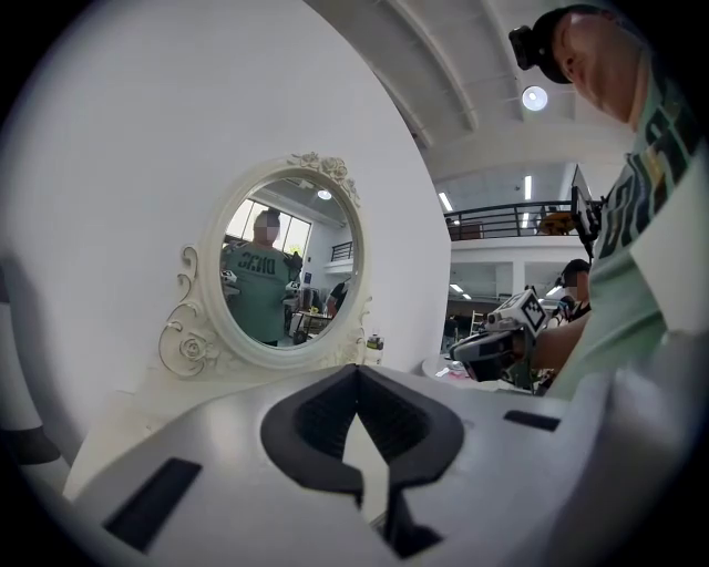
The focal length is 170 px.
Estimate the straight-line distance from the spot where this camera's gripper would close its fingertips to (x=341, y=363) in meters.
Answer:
0.549

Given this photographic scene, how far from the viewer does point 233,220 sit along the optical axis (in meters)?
0.363

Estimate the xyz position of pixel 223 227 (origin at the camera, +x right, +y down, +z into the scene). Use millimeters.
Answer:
(-327, -138, 340)

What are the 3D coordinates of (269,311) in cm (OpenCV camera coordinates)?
(-25.2, 8.4, 45.8)

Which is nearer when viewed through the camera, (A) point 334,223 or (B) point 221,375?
(B) point 221,375

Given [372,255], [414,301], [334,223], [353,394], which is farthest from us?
[414,301]

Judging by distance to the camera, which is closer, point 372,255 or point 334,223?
point 334,223

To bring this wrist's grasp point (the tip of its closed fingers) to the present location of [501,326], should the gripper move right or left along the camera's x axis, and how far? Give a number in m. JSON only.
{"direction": "right", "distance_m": 0.265}

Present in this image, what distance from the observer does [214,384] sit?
30.9 cm

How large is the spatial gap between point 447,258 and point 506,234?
312.4cm

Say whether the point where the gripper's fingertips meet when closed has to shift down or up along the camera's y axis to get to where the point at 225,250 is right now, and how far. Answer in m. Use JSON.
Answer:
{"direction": "up", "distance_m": 0.137}

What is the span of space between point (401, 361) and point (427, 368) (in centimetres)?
32.2

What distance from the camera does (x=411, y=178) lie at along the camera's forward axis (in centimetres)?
105.7

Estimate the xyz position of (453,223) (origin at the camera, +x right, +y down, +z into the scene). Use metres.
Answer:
(2.774, -1.698, 4.160)

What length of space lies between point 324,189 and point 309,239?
196mm

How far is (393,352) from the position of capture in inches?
35.48

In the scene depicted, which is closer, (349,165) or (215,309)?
(215,309)

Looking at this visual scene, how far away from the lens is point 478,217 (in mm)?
3666

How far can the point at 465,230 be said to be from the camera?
12.748 feet

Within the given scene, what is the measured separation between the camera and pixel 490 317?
275 millimetres

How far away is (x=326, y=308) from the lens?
58.7 centimetres

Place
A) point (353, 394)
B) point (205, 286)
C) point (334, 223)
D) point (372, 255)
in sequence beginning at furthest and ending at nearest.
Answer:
point (372, 255)
point (334, 223)
point (205, 286)
point (353, 394)

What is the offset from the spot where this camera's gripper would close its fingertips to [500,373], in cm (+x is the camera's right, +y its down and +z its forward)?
(25.3, 11.0, 11.2)

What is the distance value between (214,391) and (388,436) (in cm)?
45.4

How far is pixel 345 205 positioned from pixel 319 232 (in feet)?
0.498

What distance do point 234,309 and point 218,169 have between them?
373mm

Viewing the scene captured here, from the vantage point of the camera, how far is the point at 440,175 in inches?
180.49
